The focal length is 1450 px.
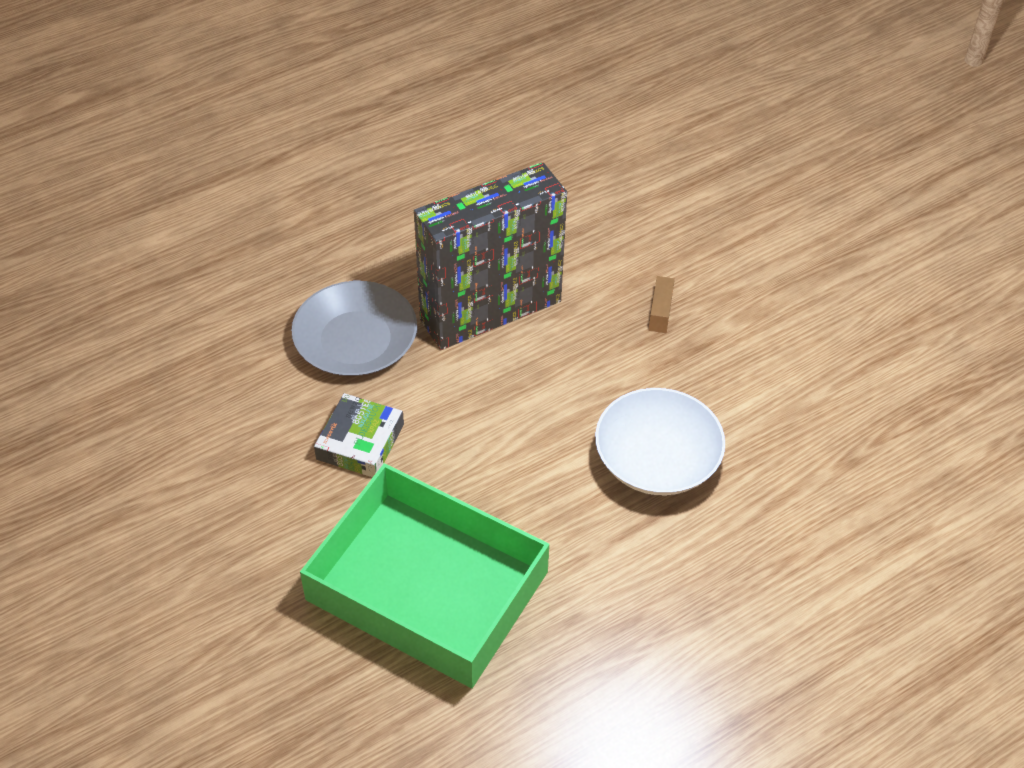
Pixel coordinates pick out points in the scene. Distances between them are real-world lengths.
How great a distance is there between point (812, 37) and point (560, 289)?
2.234 ft

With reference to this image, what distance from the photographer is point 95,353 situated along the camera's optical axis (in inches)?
71.36

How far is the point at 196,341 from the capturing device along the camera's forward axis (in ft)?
5.993

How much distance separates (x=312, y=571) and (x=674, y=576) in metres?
0.402

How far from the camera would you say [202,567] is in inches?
63.78

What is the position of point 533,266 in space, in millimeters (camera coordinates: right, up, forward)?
(27, 146, 1792)

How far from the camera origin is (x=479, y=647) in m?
1.495

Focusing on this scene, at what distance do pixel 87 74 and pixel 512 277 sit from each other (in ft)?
2.618

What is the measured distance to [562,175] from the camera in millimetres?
2024

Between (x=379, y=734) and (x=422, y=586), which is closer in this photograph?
(x=379, y=734)

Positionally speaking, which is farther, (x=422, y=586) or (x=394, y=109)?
(x=394, y=109)

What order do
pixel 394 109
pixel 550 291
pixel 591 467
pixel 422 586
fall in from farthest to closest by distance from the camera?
pixel 394 109 → pixel 550 291 → pixel 591 467 → pixel 422 586

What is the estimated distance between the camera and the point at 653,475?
66.95 inches

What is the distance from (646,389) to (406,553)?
1.145 ft

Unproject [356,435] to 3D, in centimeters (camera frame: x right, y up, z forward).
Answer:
(-18.3, -6.1, 170.2)

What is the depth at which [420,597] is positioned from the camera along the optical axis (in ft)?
5.235

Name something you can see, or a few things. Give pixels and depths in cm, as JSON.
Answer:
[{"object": "bowl", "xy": [660, 441], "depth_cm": 173.2}]

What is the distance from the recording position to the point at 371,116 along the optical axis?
2.096m
